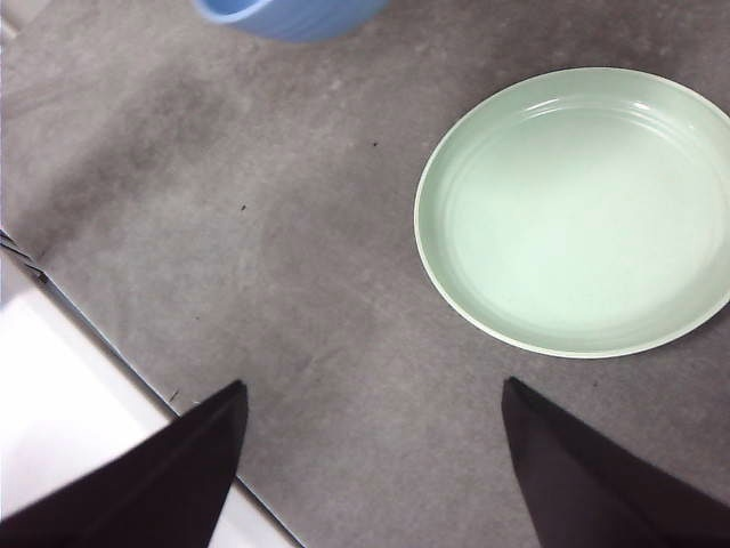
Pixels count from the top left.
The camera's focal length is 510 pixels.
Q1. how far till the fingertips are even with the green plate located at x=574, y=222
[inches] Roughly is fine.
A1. 9 in

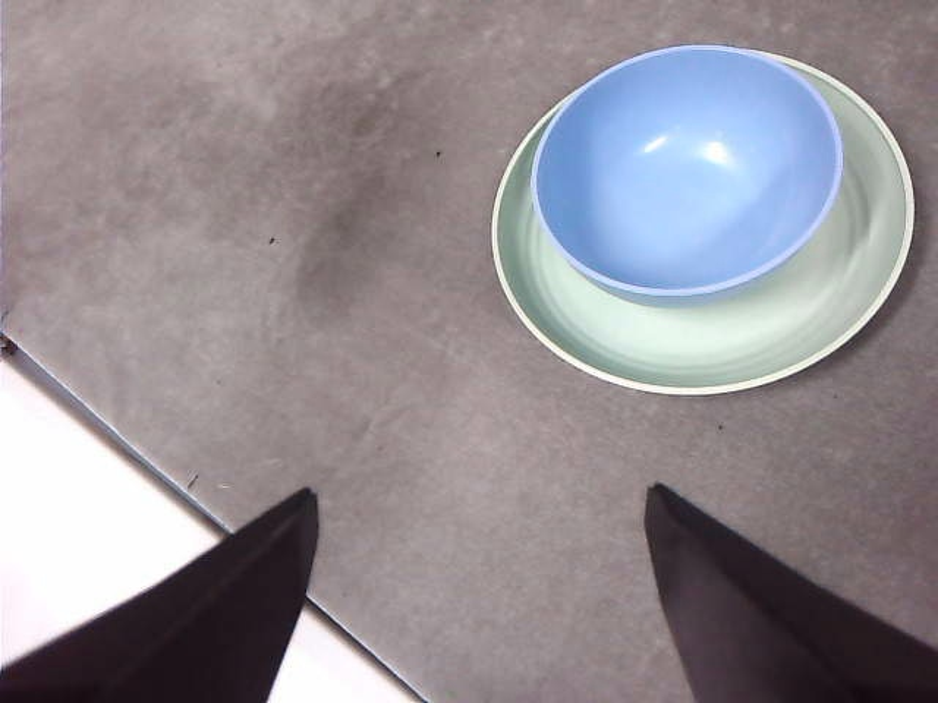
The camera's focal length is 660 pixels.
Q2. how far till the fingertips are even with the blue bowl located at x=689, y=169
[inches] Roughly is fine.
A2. 11 in

